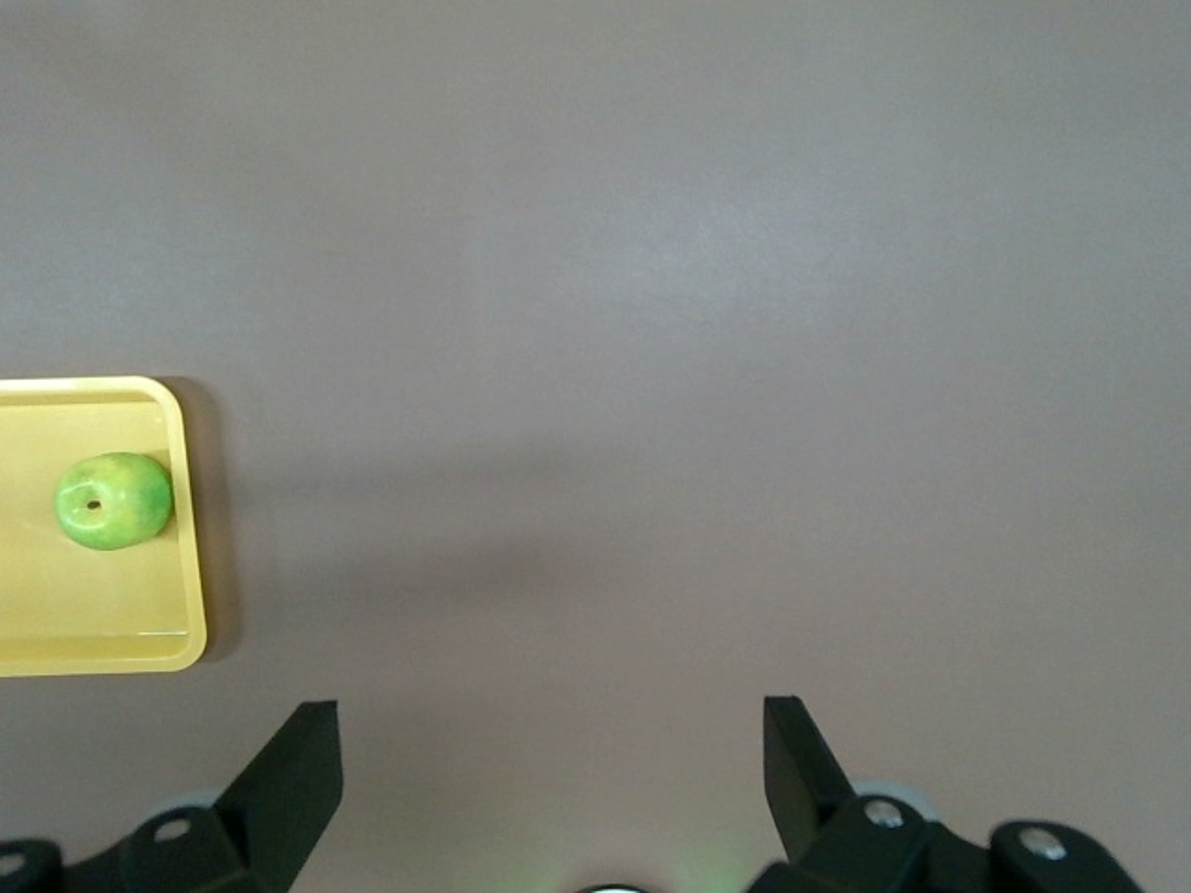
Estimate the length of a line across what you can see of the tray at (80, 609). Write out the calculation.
True size: about 26.4 cm
Edges: (94, 379), (103, 673)
Size in pixels = sqrt((103 - 94)^2 + (673 - 379)^2) = 294 px
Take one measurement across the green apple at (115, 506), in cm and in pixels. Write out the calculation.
True size: about 7.6 cm
Edges: (102, 455), (125, 545)
Size in pixels = sqrt((125 - 102)^2 + (545 - 455)^2) = 93 px
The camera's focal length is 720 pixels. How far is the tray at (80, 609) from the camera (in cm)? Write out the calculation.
Depth = focal length * true size / size in pixels = 720 * 26.4 / 294 = 64.7 cm
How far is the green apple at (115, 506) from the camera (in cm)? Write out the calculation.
Depth = focal length * true size / size in pixels = 720 * 7.6 / 93 = 58.8 cm
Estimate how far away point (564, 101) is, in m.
0.594
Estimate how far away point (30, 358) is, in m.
0.627
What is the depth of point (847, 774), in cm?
68.4
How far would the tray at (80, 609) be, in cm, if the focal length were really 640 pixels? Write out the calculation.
Depth = focal length * true size / size in pixels = 640 * 26.4 / 294 = 57.5 cm
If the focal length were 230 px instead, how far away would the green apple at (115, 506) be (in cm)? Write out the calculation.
Depth = focal length * true size / size in pixels = 230 * 7.6 / 93 = 18.8 cm
